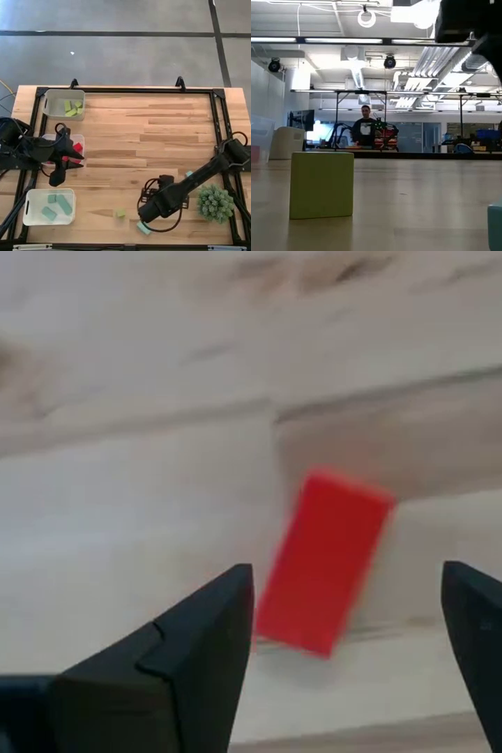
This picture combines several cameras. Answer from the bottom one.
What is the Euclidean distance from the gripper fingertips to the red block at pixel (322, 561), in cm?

roughly 4.1 centimeters

